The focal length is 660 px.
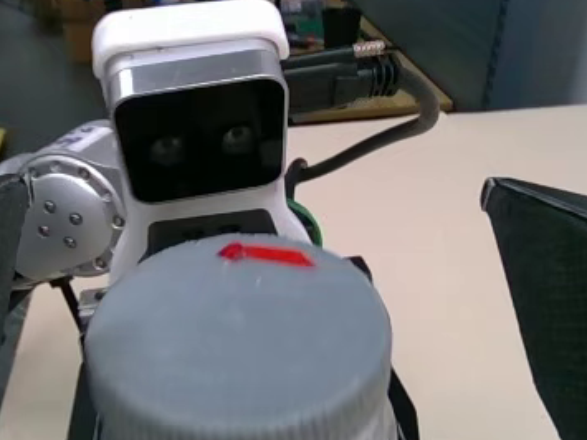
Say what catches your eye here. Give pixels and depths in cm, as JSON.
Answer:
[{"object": "lid", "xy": [240, 344], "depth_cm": 8.7}]

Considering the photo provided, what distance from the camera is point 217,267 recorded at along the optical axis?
9.9cm

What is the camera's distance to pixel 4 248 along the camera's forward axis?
86mm

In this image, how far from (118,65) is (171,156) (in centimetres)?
2.4

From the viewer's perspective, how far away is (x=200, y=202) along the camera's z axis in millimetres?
165

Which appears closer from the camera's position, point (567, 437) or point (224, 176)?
point (567, 437)

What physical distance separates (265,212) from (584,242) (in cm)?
9.7

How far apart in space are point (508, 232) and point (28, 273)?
228mm

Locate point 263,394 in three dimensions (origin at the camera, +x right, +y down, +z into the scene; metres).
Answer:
(-0.004, 0.021, 0.080)

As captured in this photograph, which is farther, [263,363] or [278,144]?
[278,144]

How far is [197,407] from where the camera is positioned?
0.255 ft

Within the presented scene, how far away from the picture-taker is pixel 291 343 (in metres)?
0.087

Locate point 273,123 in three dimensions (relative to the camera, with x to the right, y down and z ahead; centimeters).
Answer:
(-0.5, -2.2, 15.0)

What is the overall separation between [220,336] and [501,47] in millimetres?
1083

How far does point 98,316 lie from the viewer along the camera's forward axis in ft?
0.309

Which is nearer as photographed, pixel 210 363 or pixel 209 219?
pixel 210 363

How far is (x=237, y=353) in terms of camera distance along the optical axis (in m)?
0.085

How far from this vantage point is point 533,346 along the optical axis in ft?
0.309
